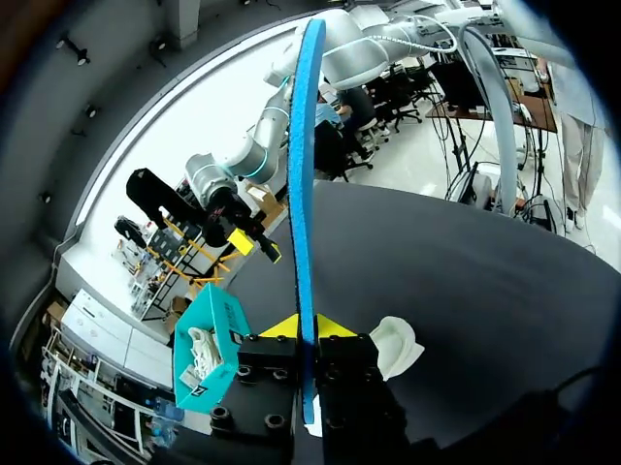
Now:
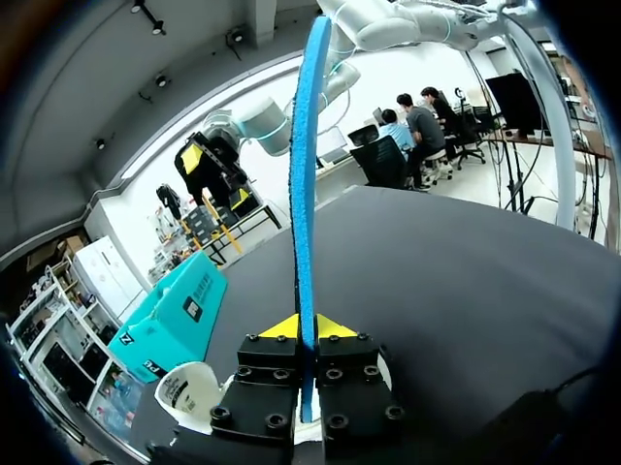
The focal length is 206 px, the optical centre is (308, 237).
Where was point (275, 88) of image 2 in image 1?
[206, 88]
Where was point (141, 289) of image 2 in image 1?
[131, 328]
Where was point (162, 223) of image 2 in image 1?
[127, 255]
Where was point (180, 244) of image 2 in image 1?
[152, 270]
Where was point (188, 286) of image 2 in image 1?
[222, 321]
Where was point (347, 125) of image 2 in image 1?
hidden
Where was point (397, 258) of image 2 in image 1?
[384, 254]
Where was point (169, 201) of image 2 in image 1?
[130, 232]
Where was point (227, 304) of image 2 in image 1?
[255, 321]
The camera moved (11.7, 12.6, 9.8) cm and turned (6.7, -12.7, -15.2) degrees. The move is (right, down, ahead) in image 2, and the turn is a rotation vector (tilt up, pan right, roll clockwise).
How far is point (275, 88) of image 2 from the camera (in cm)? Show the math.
In image 1: (206, 88)
Lens distortion: too large to triangulate
Depth ≈ 269.1 cm
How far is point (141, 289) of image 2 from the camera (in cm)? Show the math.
In image 1: (131, 328)
Lens distortion: too large to triangulate
Depth ≈ 236.3 cm
